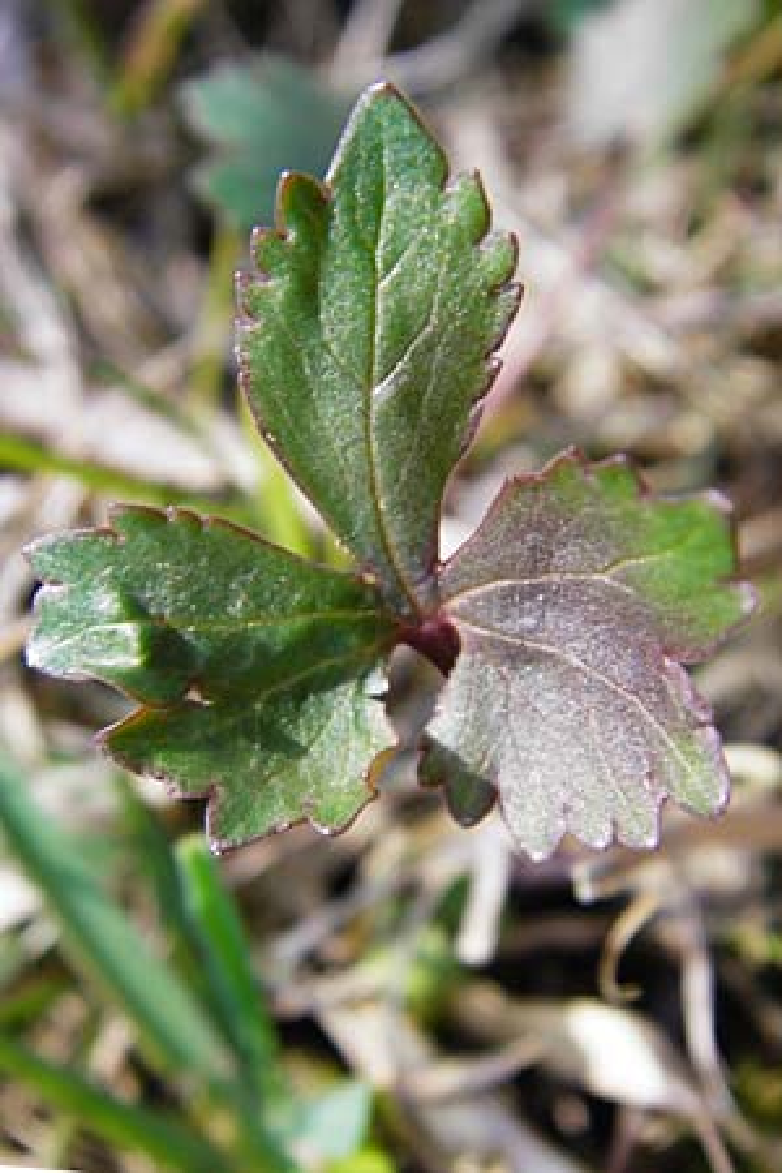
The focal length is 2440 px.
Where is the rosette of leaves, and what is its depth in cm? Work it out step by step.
Pixel: (379, 480)
Opposite edges: (280, 188), (535, 856)
Size in pixels = sqrt((535 - 280)^2 + (856 - 188)^2) = 715 px
Actual size ≈ 3.7 cm
Distance from the camera = focal length * actual size / size in pixels = 2440 * 3.7 / 715 = 12.6 cm
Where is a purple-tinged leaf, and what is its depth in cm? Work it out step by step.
Pixel: (585, 658)
Opposite edges: (543, 856), (621, 460)
Size in pixels = sqrt((621 - 543)^2 + (856 - 460)^2) = 404 px
Actual size ≈ 2.0 cm
Distance from the camera = focal length * actual size / size in pixels = 2440 * 2.0 / 404 = 12.1 cm
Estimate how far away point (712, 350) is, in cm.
20.9
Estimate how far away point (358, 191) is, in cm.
12.7
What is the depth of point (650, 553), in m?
0.119
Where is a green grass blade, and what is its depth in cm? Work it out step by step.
Pixel: (228, 968)
Opposite edges: (186, 840), (272, 1096)
Size in pixels = sqrt((272 - 186)^2 + (1096 - 840)^2) = 270 px
Actual size ≈ 1.8 cm
Distance from the camera = focal length * actual size / size in pixels = 2440 * 1.8 / 270 = 16.3 cm
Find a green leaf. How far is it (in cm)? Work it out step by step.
Pixel: (376, 334)
Opposite edges: (381, 89), (387, 595)
Size in pixels = sqrt((387 - 381)^2 + (595 - 89)^2) = 506 px
Actual size ≈ 2.6 cm
Distance from the camera = focal length * actual size / size in pixels = 2440 * 2.6 / 506 = 12.5 cm
